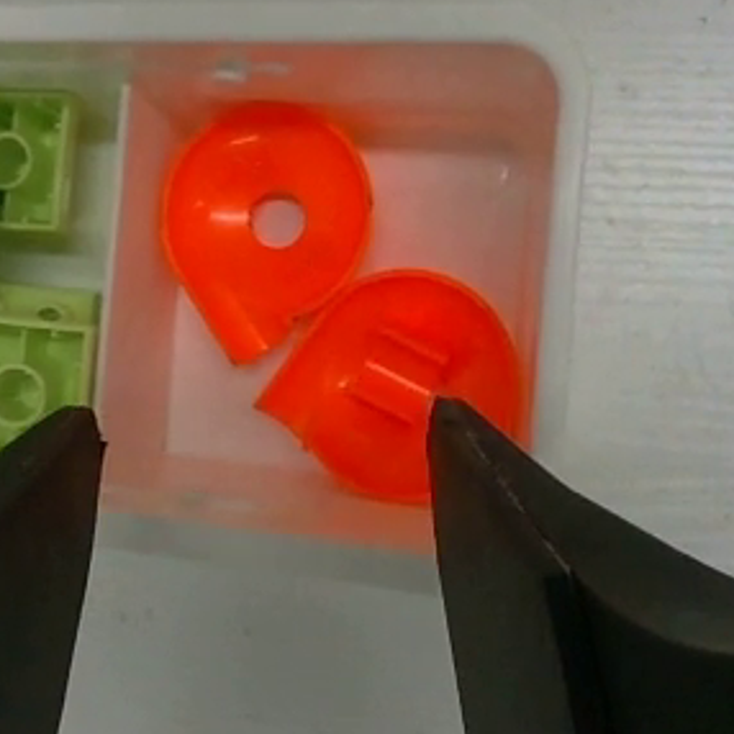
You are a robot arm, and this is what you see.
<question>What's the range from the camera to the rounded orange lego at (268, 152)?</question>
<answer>around 21.9 centimetres</answer>
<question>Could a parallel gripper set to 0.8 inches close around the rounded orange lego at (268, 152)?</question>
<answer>no</answer>
